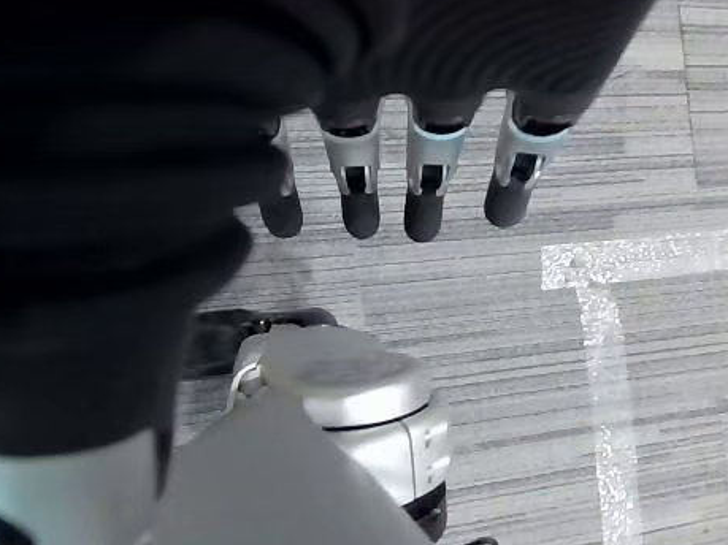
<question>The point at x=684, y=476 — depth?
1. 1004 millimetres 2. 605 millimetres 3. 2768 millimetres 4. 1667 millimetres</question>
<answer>2</answer>
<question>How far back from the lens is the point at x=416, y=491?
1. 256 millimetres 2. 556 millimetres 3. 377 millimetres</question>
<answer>1</answer>
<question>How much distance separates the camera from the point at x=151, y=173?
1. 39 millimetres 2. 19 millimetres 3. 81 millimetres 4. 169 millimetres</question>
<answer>3</answer>
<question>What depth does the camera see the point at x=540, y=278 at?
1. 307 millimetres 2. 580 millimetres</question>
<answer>2</answer>
